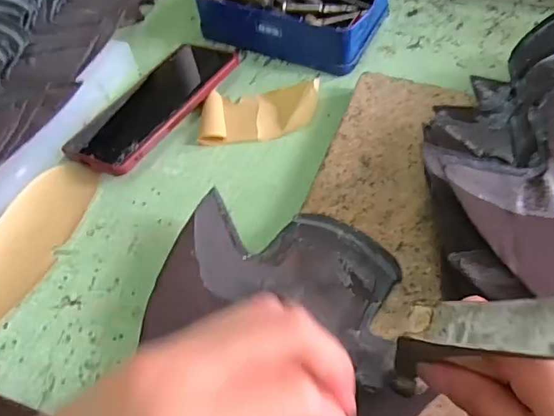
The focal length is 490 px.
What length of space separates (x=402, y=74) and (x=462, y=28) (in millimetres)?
95

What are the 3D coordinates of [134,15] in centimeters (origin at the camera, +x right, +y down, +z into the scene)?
(-15.5, -21.1, 54.8)

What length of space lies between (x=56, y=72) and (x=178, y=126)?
4.23 inches

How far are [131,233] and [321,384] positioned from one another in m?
0.267

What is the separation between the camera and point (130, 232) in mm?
399

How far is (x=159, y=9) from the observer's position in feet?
1.842

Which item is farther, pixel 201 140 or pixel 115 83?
pixel 115 83

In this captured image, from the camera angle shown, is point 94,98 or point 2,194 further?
point 94,98

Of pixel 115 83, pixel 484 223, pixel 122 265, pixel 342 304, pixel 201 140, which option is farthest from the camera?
pixel 115 83

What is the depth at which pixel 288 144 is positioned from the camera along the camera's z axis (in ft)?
1.414

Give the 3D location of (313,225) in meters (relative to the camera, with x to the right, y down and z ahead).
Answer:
(0.027, 0.012, 0.349)

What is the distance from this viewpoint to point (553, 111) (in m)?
0.280

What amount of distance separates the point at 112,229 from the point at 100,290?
5.1 cm

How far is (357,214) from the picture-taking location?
1.179ft

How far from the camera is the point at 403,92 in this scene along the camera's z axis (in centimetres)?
42.1

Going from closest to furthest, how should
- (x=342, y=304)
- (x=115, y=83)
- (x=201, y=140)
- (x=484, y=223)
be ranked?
(x=484, y=223) → (x=342, y=304) → (x=201, y=140) → (x=115, y=83)

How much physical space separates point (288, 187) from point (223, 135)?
0.081 m

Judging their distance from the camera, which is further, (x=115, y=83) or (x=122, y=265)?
(x=115, y=83)

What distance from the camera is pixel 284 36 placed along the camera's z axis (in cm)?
46.7

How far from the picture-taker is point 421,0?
1.720 ft

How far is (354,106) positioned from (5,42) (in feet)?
0.997

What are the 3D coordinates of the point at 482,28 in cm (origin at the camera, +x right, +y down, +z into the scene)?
(21.6, -18.9, 49.3)

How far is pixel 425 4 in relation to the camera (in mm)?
519
